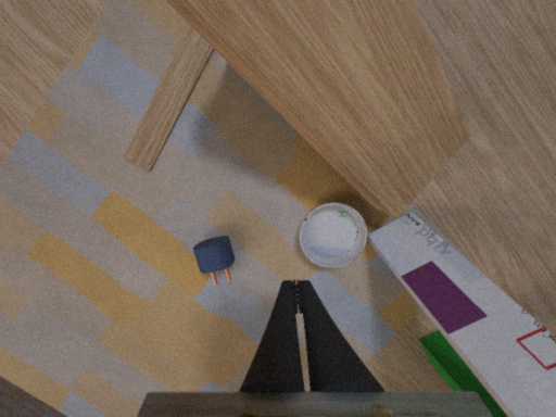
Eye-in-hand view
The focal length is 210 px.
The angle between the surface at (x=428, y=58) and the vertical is 68°.
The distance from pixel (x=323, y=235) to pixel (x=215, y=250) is 4 inches.
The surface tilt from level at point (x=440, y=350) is 90°.
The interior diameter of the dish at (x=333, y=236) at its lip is 2 inches.
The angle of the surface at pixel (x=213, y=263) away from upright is 89°.
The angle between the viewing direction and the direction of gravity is 10°.
